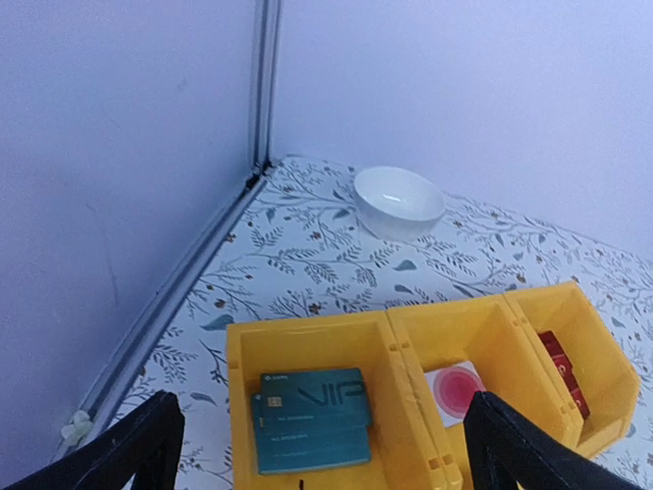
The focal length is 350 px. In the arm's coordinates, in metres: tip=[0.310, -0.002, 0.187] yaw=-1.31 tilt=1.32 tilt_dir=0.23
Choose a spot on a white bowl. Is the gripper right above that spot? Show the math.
White bowl: pixel (398, 200)
Where the gripper would land: below the image
Offset right in the image ≈ 0.121 m
Offset up in the image ≈ 0.351 m
Image right, in the arm's axes = (cos(yaw), sin(yaw)) = (cos(-1.31), sin(-1.31)) = (0.258, -0.966)
Image up, in the arm's axes = (-sin(yaw), cos(yaw)) = (0.966, 0.258)
Move = offset right · image right + offset up · image up = 0.121 · (0.258, -0.966) + 0.351 · (0.966, 0.258) = (0.370, -0.026) m
New position = tip + move = (0.310, -0.002) + (0.370, -0.026) = (0.680, -0.028) m
Length of the move = √(0.370² + (-0.026)²) = 0.371 m
Lined up (within 0.02 m)? 0.371 ≥ 0.02, so no
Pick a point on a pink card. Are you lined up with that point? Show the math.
Pink card: pixel (456, 388)
Where the gripper would land: below the image
Offset right in the image ≈ 0.143 m
Offset up in the image ≈ 0.088 m
Image right, in the arm's axes = (cos(yaw), sin(yaw)) = (cos(-1.31), sin(-1.31)) = (0.258, -0.966)
Image up, in the arm's axes = (-sin(yaw), cos(yaw)) = (0.966, 0.258)
Move = offset right · image right + offset up · image up = 0.143 · (0.258, -0.966) + 0.088 · (0.966, 0.258) = (0.122, -0.115) m
New position = tip + move = (0.310, -0.002) + (0.122, -0.115) = (0.432, -0.117) m
Length of the move = √(0.122² + (-0.115)²) = 0.168 m
Lined up (within 0.02 m)? 0.168 ≥ 0.02, so no
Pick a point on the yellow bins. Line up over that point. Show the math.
Yellow bins: pixel (408, 327)
Where the gripper would land: below the image
Offset right in the image ≈ 0.084 m
Offset up in the image ≈ 0.121 m
Image right, in the arm's axes = (cos(yaw), sin(yaw)) = (cos(-1.31), sin(-1.31)) = (0.258, -0.966)
Image up, in the arm's axes = (-sin(yaw), cos(yaw)) = (0.966, 0.258)
Move = offset right · image right + offset up · image up = 0.084 · (0.258, -0.966) + 0.121 · (0.966, 0.258) = (0.139, -0.050) m
New position = tip + move = (0.310, -0.002) + (0.139, -0.050) = (0.449, -0.052) m
Length of the move = √(0.139² + (-0.050)²) = 0.148 m
Lined up already (within 0.02 m)? 0.148 ≥ 0.02, so no
